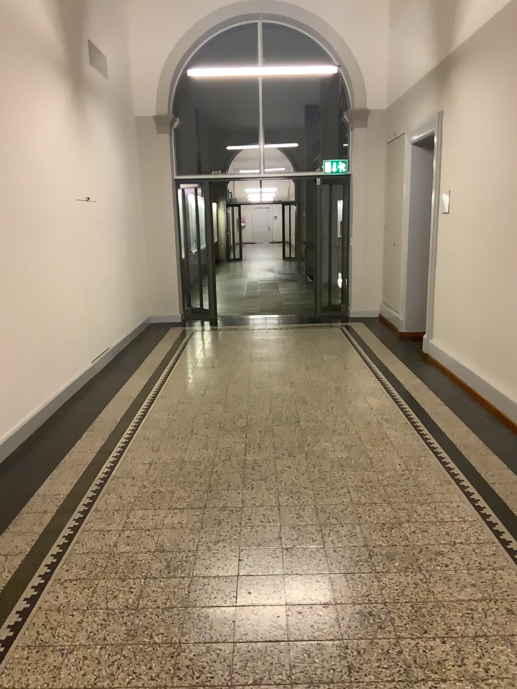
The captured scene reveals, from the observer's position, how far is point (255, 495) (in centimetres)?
320

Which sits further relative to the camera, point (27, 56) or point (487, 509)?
point (27, 56)

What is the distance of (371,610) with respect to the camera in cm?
223

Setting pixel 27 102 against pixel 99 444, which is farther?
pixel 27 102

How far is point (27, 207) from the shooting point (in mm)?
4258

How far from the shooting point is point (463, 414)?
4395mm

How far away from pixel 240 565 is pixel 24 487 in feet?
4.96

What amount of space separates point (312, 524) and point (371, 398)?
6.89ft

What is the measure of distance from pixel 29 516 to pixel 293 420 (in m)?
2.05

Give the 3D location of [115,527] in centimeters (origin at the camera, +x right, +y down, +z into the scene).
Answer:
(-71, 96, 289)

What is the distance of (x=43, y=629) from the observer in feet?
7.13

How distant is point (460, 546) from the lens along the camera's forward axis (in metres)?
2.66

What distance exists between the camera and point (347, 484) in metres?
3.30

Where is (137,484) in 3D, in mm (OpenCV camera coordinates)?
(-705, 867, 3367)

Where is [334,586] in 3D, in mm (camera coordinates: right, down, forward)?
(318, 1039, 2385)

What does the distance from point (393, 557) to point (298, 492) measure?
76 centimetres

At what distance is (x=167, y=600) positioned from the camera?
2.33 m

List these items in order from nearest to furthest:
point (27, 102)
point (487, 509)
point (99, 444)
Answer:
point (487, 509)
point (99, 444)
point (27, 102)

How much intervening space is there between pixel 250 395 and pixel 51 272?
196 cm

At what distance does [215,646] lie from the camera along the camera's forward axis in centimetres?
207

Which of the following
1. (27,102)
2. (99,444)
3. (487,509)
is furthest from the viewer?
(27,102)

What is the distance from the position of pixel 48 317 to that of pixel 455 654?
3797mm
